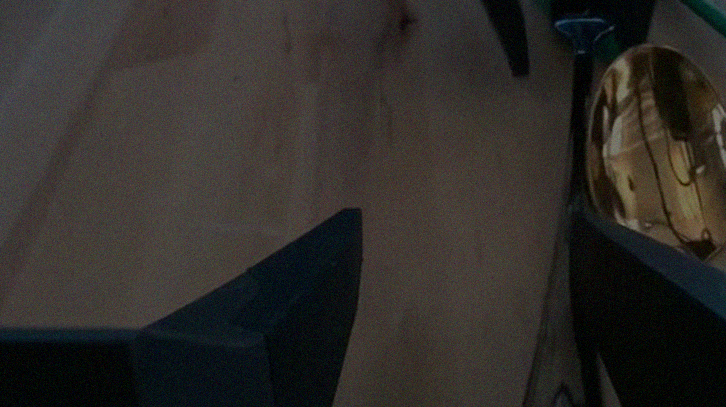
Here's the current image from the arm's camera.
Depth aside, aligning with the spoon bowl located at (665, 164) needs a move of 5 cm right and 1 cm up.
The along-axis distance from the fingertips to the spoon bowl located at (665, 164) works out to 1 cm.
